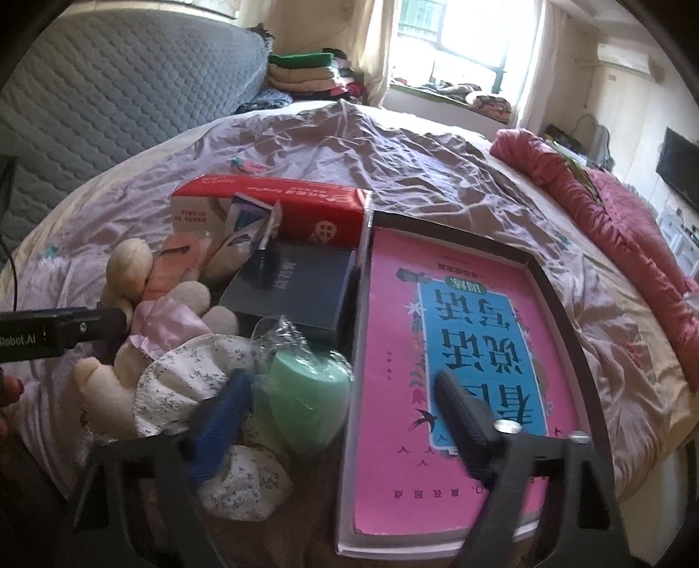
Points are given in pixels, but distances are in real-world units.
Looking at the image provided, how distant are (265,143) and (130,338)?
20.72 inches

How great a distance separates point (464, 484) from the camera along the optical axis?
0.421ft

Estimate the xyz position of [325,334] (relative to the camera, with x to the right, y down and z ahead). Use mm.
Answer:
(-10, 19, 143)

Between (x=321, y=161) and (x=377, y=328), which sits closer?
(x=377, y=328)

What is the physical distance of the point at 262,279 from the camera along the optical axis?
16.2 centimetres

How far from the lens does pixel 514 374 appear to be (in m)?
0.192

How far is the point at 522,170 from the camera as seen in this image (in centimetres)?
82.1

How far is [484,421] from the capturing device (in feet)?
0.233

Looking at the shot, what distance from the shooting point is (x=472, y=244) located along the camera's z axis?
29.4cm

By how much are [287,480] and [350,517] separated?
39mm

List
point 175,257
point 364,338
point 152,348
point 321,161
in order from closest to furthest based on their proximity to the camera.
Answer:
point 152,348
point 175,257
point 364,338
point 321,161

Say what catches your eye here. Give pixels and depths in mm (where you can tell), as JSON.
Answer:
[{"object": "bagged green sponge", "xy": [306, 393], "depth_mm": 111}, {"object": "rolled pink quilt", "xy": [612, 219]}, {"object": "pink book", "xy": [459, 350], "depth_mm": 203}, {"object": "pink pack", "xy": [175, 262], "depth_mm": 158}, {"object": "dark blue box", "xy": [297, 293], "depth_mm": 156}]

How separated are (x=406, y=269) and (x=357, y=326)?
0.115 m

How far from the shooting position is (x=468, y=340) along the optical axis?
21.1 centimetres

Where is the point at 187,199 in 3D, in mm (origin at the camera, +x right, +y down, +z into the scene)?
(-134, -84, 191)

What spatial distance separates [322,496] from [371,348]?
0.359ft

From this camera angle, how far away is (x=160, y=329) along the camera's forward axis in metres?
0.110

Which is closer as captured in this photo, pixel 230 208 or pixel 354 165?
pixel 230 208
